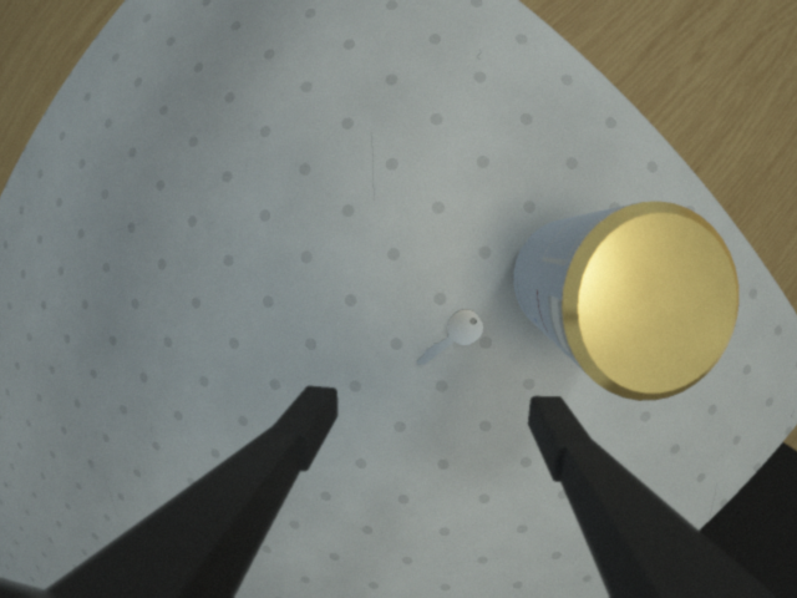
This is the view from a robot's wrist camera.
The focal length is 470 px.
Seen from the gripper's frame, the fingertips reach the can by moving 6 centimeters to the right, 3 centimeters up and 1 centimeter forward.
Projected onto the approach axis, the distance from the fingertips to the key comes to 13 centimeters.
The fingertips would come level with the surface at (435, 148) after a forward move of 13 centimeters.
